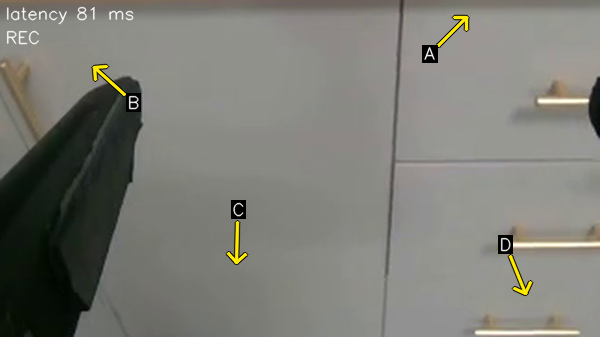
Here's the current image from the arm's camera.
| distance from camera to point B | 58.7cm. |
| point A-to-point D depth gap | 38.4cm. |
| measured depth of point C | 87.2cm. |
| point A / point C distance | 49.8cm. |
